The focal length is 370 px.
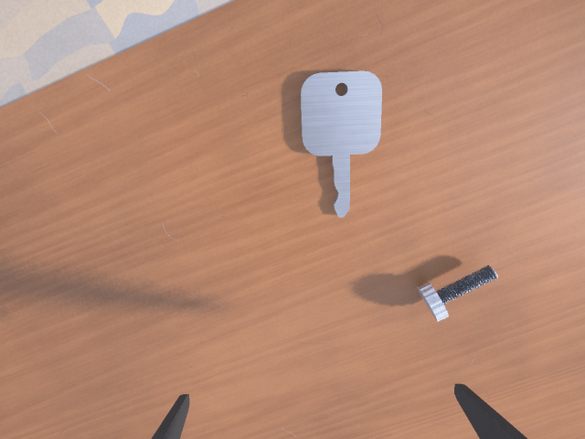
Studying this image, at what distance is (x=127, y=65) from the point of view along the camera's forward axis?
11.5 cm

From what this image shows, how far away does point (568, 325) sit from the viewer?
0.153 m

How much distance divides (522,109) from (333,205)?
2.82 inches

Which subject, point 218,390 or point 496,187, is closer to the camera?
point 496,187

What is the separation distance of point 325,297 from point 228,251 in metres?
0.043

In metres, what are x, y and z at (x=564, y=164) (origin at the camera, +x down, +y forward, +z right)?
(-0.020, 0.131, 0.097)

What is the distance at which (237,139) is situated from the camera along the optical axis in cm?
12.4

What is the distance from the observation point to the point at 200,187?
12.9cm

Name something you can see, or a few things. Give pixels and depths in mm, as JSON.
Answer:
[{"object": "bolt", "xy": [453, 291], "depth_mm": 135}, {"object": "key", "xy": [341, 123], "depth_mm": 120}]

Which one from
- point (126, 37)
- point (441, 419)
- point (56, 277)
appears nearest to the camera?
point (126, 37)

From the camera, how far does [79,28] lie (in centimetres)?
11.2

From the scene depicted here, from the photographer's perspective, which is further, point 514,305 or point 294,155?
point 514,305

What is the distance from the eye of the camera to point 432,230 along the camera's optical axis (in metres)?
0.137

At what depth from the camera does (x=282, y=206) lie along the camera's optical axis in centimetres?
13.2

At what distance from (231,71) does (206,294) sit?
0.082 meters

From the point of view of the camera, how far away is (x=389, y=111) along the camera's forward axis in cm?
12.3

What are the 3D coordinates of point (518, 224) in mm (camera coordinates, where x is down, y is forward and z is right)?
(2, 138, 85)

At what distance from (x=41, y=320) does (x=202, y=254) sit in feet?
0.230
